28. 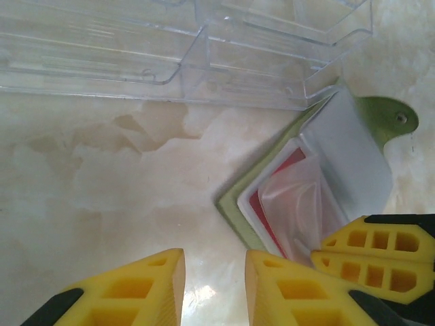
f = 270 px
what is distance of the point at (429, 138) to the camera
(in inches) approx. 11.6 inches
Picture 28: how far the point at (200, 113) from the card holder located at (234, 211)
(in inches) approx. 2.3 inches
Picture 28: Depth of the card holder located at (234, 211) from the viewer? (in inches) approx. 6.1 inches
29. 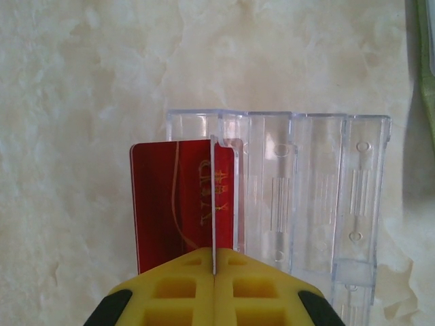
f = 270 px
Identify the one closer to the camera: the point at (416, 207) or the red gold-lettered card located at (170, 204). the red gold-lettered card located at (170, 204)
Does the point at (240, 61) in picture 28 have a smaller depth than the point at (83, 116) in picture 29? yes
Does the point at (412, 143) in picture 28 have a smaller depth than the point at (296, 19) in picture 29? no
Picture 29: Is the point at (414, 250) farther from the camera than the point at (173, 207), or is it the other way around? the point at (414, 250)
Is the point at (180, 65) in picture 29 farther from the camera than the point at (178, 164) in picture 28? yes
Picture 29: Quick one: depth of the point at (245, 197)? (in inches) approx. 8.0 inches
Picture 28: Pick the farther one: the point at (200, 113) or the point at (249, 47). the point at (249, 47)
